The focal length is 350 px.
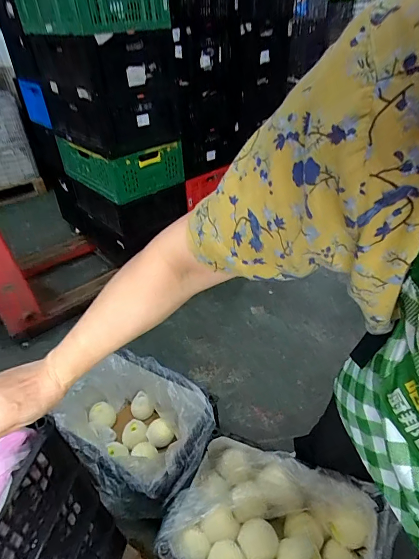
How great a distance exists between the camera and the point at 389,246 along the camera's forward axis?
0.745ft

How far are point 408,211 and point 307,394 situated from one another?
1.35m

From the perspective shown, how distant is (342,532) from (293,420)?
46.3cm

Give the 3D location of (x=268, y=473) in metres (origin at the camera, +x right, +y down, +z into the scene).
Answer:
(0.164, 0.539, 0.969)

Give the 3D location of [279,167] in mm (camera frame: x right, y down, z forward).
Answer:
(50, -80, 250)

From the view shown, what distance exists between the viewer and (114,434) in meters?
1.24

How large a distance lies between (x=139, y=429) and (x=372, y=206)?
1.22 metres

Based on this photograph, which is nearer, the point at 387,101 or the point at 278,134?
the point at 387,101

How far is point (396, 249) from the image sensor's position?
224 mm

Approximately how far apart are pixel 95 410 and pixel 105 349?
1.02 m

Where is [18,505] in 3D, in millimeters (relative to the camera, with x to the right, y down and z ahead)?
(-288, 340, 527)

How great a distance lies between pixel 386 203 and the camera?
0.692ft

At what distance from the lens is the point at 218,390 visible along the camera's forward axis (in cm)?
144.6

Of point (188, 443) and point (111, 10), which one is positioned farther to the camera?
point (111, 10)

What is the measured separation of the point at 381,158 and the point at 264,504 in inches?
38.53

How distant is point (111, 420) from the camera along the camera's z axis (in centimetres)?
131.6

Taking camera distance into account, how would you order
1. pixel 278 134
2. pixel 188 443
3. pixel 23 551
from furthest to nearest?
1. pixel 188 443
2. pixel 23 551
3. pixel 278 134

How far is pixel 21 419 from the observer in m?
0.40

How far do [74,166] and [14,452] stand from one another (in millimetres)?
1519

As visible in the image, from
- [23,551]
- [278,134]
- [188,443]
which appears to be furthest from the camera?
[188,443]

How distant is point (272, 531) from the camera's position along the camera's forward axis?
896 millimetres

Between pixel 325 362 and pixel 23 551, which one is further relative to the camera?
pixel 325 362

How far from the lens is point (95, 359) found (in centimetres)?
42.3
